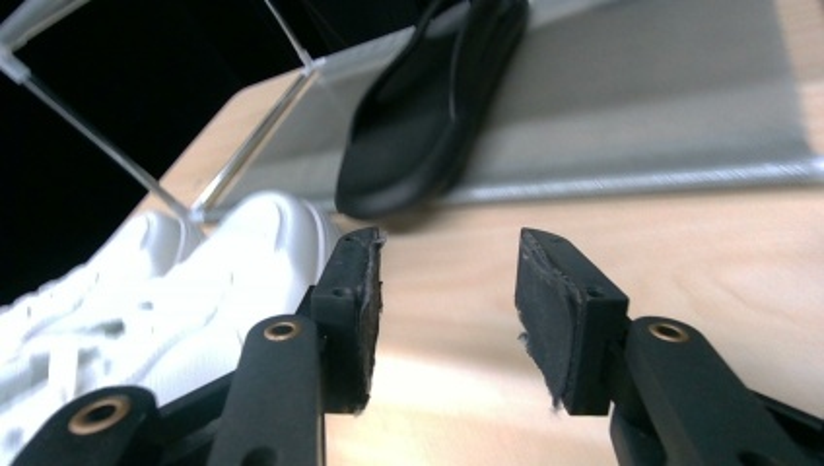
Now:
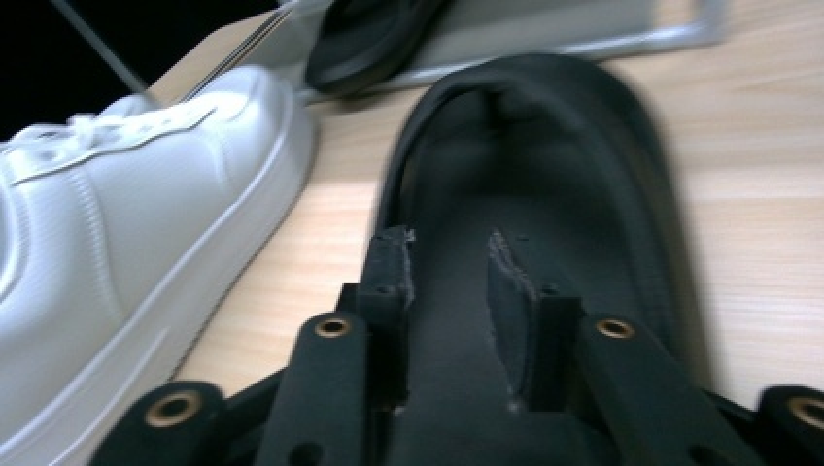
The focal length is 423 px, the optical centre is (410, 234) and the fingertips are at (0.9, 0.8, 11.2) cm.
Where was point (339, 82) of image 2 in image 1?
[379, 214]
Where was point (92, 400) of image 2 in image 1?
out of view
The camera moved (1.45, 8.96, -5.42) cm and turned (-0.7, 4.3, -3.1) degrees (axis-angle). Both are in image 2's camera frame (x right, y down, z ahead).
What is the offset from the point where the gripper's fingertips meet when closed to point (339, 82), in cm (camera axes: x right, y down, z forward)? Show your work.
Match in image 1: (379, 214)
Lens distortion: small
Corrected for the turn = (379, 214) rotated by (0.7, -4.3, 3.1) degrees = (348, 206)
Disparity in y = 206 - 82 = 124 px
Pixels from centre = 206 - 234 = -28 px
Depth = (focal length * move down - pixels from centre * move ahead) / disparity = (423 * 8.96 - (-28) * (-5.42)) / 124 = (3790.08 - 151.76) / 124 = 3638.32 / 124 = 29.3 cm
Right of the camera = (x - centre x) * depth / focal length = (339 - 410) * 29.3 / 423 = -4.9 cm
Down from the camera = (y - centre y) * depth / focal length = (82 - 234) * 29.3 / 423 = -10.5 cm
From the fingertips = (right, down, depth) - fingertips = (-4.9, -10.5, 29.3) - (0.9, 0.8, 11.2) = (-5.8, -11.3, 18.1) cm
Would closing now pinch that exact spot? no
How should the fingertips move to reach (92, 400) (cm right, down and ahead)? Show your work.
Match in image 1: out of view, so can't triangulate
Depth: about 17.5 cm
Right of the camera: about -13.3 cm
Down from the camera: about 7.0 cm
From the fingertips = (right, down, depth) - fingertips = (-13.3, 7.0, 17.5) - (0.9, 0.8, 11.2) = (-14.2, 6.2, 6.3) cm
Would closing now pinch that exact spot? no
